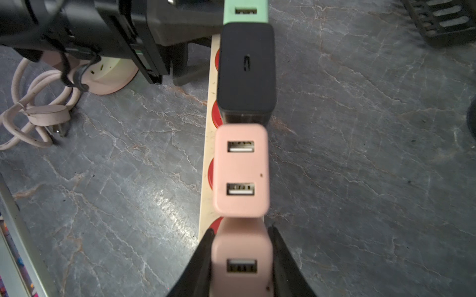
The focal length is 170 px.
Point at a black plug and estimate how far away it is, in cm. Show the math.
Location: (246, 66)
Edges: (246, 122), (248, 22)
Size in the image = sqrt((248 - 246)**2 + (122 - 22)**2) = 100 px
True size ~ 4.8 cm
Depth = focal length * true size / size in the image = 170 * 4.8 / 100 = 8.2 cm
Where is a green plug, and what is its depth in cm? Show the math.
Location: (244, 12)
Edges: (223, 12), (268, 12)
Size in the image = 268 - 223 = 45 px
True size ~ 2.5 cm
Depth = focal length * true size / size in the image = 170 * 2.5 / 45 = 9.4 cm
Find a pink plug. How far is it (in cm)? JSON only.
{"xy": [242, 264], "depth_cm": 6.8}
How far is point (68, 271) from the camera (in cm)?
18.8
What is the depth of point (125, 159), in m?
0.208
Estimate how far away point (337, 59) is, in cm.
20.3
